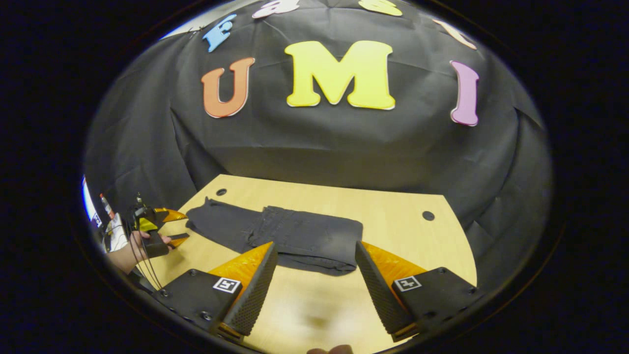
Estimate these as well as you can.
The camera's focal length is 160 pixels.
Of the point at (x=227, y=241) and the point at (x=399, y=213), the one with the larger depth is the point at (x=399, y=213).
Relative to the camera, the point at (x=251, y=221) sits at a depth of 0.467m.
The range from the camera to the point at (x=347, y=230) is 0.408m.
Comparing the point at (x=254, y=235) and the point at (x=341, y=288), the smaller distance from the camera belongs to the point at (x=341, y=288).
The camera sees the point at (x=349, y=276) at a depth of 0.318m.
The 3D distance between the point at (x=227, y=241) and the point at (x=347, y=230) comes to 0.358m.
